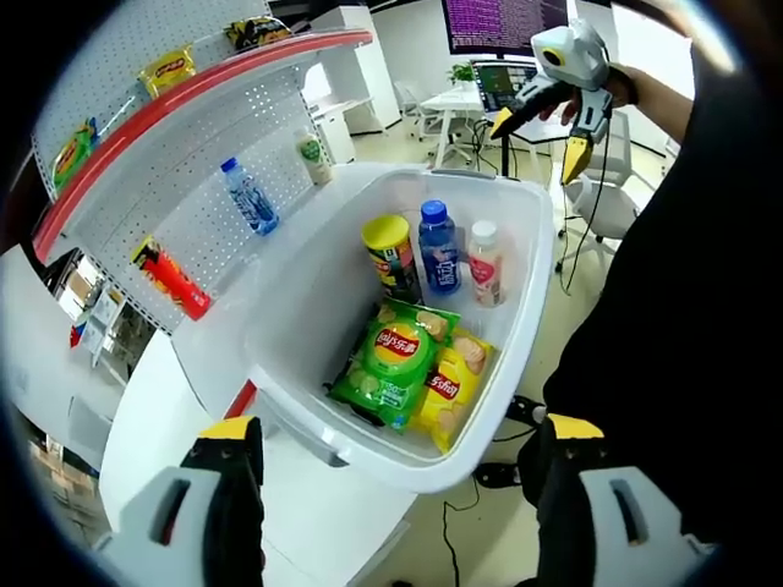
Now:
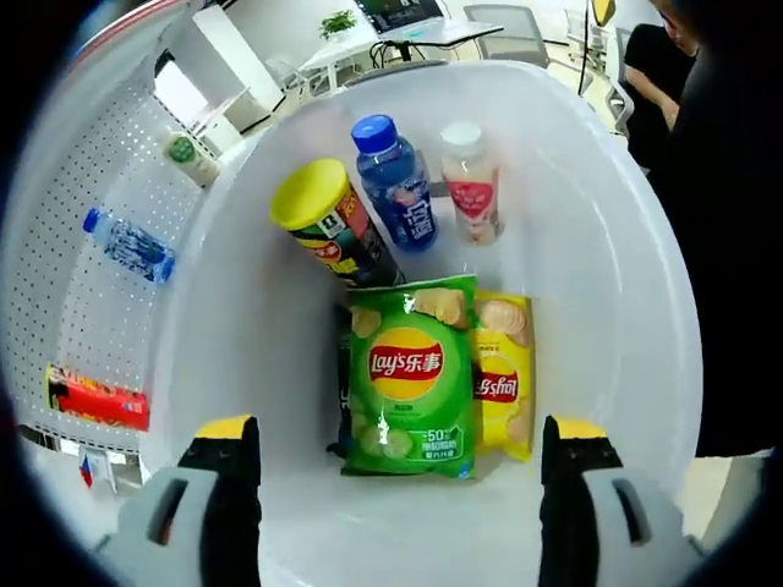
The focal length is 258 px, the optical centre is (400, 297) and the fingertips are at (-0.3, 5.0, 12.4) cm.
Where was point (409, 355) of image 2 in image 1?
[400, 340]
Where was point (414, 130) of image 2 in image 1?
[463, 214]
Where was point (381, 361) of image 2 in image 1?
[384, 337]
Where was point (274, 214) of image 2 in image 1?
[362, 234]
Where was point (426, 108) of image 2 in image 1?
[473, 203]
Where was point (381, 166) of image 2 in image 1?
[431, 233]
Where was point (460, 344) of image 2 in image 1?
[431, 347]
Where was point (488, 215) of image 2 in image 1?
[490, 286]
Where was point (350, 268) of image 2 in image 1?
[391, 282]
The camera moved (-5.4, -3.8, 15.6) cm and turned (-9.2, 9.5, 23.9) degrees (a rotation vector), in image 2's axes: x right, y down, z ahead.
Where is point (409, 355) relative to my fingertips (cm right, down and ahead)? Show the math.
Match in image 1: (400, 340)
Lens distortion: small
Corrected for the turn = (400, 340) rotated by (9.2, -9.5, -23.9) degrees = (367, 305)
Parallax in y = 305 − 355 = -50 px
Pixels from centre = 305 − 297 = 8 px
Depth = (focal length × move down − pixels from centre × move ahead) / parallax = (258 × (-3.8) − 8 × 15.6) / (-50) = (-980.4 − 124.8) / (-50) = -1105.2 / (-50) = 22.1 cm
Right of the camera ≈ 0.8 cm
Down from the camera ≈ 5.1 cm
From the fingertips = (right, down, depth) − fingertips = (0.8, 5.1, 22.1) − (-0.3, 5.0, 12.4) = (1.1, 0.1, 9.7) cm
Would closing now pinch that exact spot? no
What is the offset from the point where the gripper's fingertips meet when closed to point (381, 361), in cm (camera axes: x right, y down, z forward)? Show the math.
Match in image 1: (384, 337)
Lens distortion: small
Corrected for the turn = (384, 337) rotated by (9.2, -9.5, -23.9) degrees = (351, 309)
Parallax in y = 309 − 361 = -52 px
Pixels from centre = 309 − 297 = 12 px
Depth = (focal length × move down − pixels from centre × move ahead) / parallax = (258 × (-3.8) − 12 × 15.6) / (-52) = (-980.4 − 187.2) / (-52) = -1167.6 / (-52) = 22.5 cm
Right of the camera = (x − centre x) × depth / focal length = (381 − 400) × 22.5 / 258 = -1.7 cm
Down from the camera = (y − centre y) × depth / focal length = (361 − 297) × 22.5 / 258 = 5.6 cm
From the fingertips = (right, down, depth) − fingertips = (-1.7, 5.6, 22.5) − (-0.3, 5.0, 12.4) = (-1.4, 0.6, 10.1) cm
Would closing now pinch that exact spot? no
